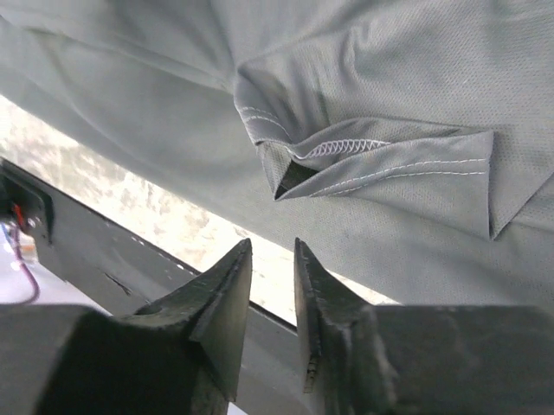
What's the camera depth reading for the point at (102, 128)?

roughly 11.7 in

Give me the depth of the point at (227, 148).

roughly 9.2 in

Find how much deeper the point at (492, 25) is than the point at (216, 284) in this image.

roughly 1.9 in

Report the depth value at the point at (530, 124).

roughly 5.7 in

what is distance of the point at (537, 146) to the camera

roughly 5.7 in

